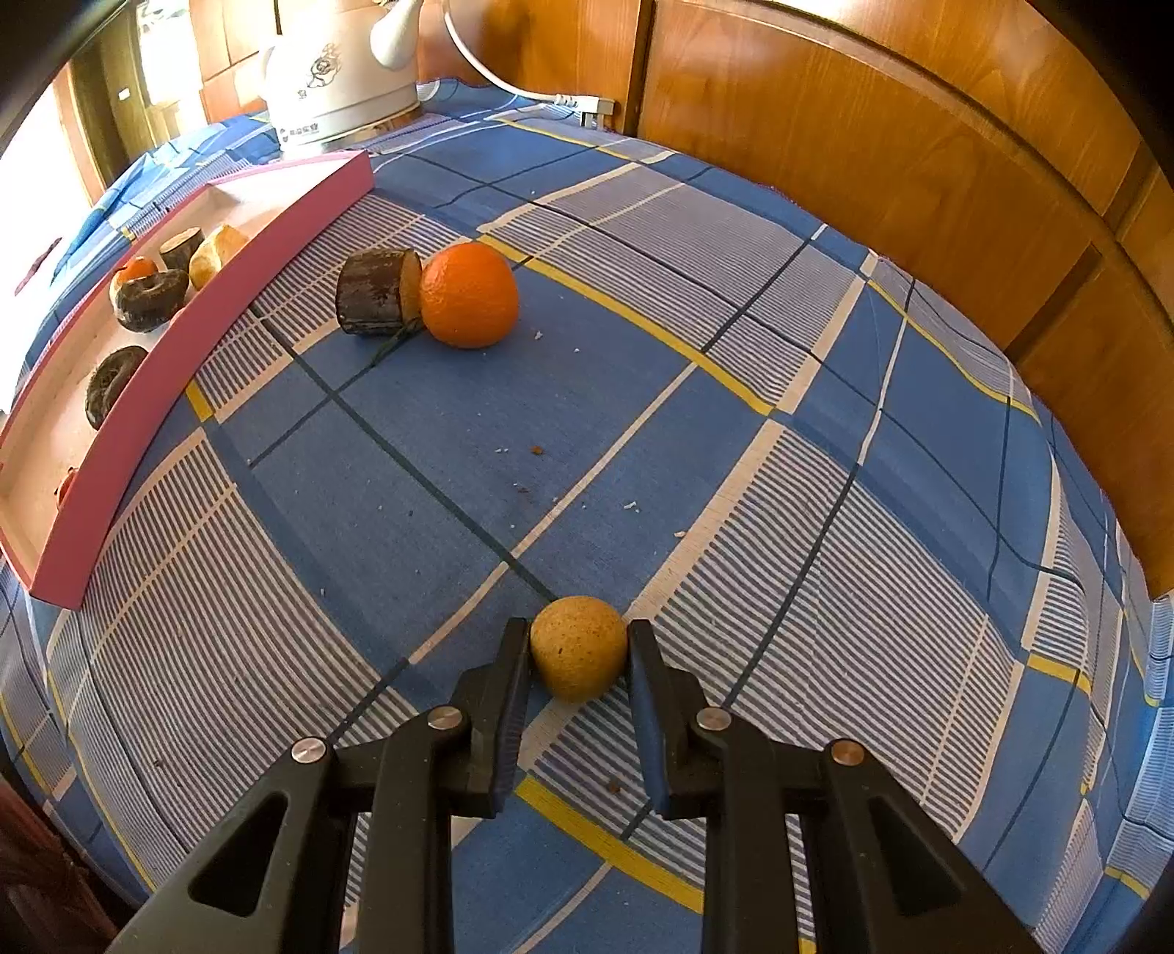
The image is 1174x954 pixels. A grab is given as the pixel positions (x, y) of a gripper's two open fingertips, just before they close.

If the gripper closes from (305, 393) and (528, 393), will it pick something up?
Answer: No

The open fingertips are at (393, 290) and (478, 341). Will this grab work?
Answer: No

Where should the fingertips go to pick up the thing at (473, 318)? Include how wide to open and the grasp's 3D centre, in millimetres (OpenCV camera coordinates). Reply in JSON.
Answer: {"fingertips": [[332, 330], [533, 324]], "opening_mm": 84, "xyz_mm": [-59, -73, 157]}

